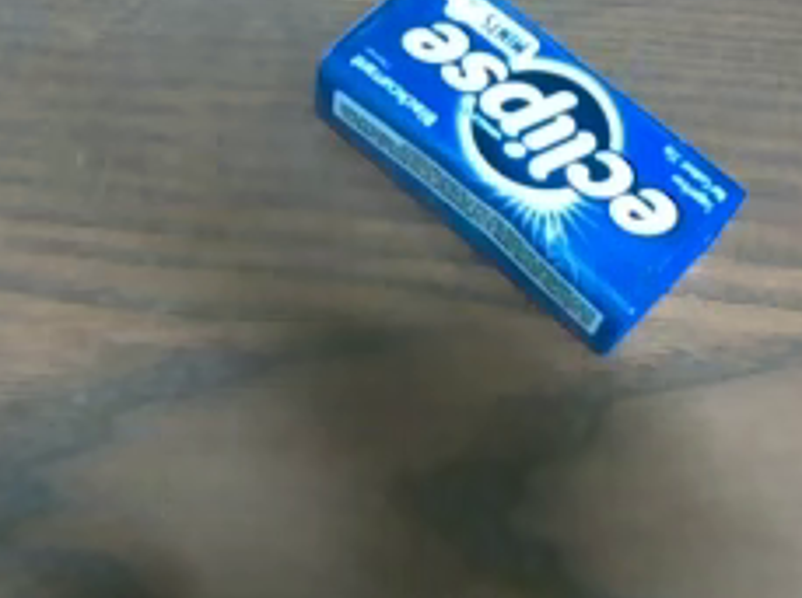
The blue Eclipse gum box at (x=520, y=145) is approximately 3.9cm in width.
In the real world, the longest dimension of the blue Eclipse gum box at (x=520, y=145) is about 7.7cm.
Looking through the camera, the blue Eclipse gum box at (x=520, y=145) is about 20.8cm away.
